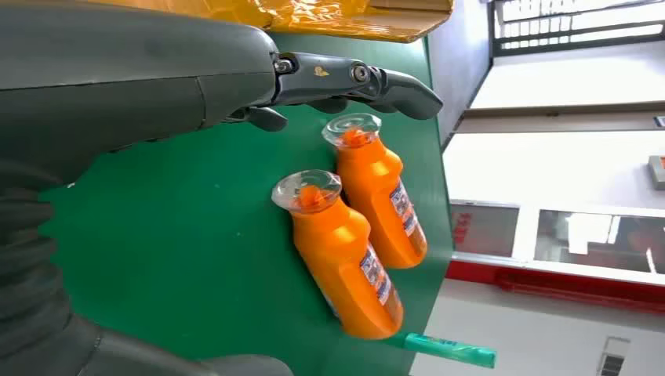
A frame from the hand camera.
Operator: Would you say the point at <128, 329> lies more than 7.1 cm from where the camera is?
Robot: yep
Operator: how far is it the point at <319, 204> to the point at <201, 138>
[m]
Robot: 0.087 m
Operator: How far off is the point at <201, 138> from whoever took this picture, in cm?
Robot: 18.9 cm
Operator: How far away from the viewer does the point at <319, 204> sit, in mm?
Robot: 232 mm
